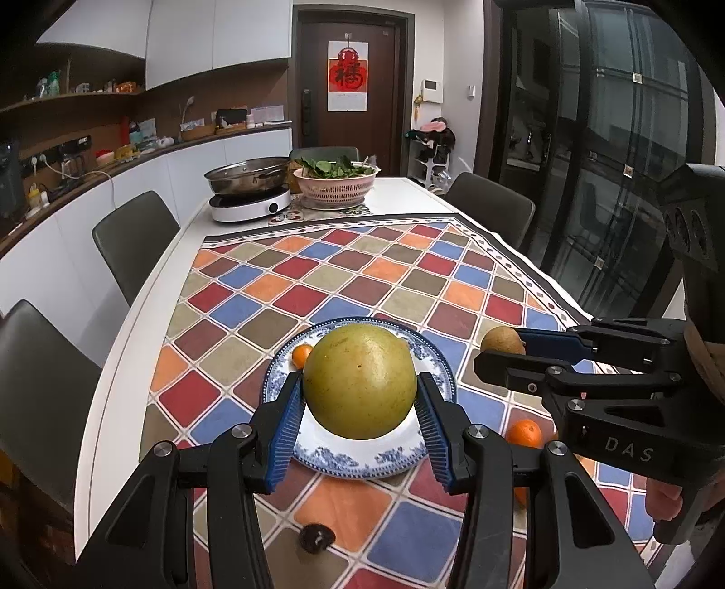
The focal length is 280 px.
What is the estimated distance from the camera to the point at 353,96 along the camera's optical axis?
1.825m

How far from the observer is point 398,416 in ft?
0.336

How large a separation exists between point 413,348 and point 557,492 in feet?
1.002

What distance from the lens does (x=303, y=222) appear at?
0.700 meters

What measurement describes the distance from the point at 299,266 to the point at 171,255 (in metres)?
0.360

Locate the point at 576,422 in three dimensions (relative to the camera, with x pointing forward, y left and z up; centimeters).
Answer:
(6.9, -7.5, -4.0)

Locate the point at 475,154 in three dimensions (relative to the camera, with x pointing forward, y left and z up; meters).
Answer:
(1.662, -0.832, 1.104)

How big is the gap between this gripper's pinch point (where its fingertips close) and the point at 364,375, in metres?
0.033

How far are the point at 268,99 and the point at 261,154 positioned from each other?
49.7 cm

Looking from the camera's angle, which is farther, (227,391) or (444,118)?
(444,118)

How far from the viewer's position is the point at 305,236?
0.630 metres

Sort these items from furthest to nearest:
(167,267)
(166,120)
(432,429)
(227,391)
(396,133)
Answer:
1. (396,133)
2. (166,120)
3. (167,267)
4. (227,391)
5. (432,429)

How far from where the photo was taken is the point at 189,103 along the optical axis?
1337 millimetres

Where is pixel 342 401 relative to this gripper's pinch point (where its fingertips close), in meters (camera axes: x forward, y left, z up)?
(-0.033, 0.006, 0.001)

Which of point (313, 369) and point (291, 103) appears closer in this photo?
point (313, 369)

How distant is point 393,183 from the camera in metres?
1.061

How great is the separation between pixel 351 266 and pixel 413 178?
199.6 centimetres

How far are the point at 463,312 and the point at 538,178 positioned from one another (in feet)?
4.952

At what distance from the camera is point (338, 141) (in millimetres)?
2052

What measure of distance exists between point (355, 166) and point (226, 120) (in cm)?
142.5

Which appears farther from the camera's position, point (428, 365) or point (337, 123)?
point (337, 123)

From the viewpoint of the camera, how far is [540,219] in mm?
1394

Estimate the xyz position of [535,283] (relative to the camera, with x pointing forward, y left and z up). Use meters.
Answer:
(0.504, -0.374, 0.053)

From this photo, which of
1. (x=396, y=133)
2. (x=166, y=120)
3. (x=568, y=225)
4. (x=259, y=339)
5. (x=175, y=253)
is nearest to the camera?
(x=259, y=339)

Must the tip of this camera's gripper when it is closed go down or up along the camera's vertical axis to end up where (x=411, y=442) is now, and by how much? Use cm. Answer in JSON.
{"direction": "down", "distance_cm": 9.9}

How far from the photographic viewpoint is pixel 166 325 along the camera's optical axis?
1.262 feet

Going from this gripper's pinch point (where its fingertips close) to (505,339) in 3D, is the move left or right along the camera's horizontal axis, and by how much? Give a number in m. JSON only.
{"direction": "right", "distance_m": 0.080}
